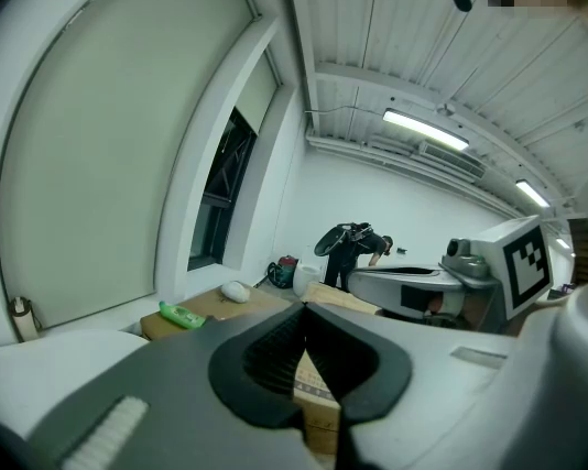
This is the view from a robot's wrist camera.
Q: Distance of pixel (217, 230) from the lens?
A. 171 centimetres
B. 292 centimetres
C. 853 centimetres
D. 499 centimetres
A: A.
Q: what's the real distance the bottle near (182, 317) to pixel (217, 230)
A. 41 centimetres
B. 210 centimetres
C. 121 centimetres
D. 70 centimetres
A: C.
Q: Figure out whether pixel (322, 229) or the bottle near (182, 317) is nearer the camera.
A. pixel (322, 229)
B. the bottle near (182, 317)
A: B.
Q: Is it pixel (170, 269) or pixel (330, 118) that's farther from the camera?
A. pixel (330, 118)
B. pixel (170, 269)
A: A.
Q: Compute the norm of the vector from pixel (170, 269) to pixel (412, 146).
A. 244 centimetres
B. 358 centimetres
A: B.
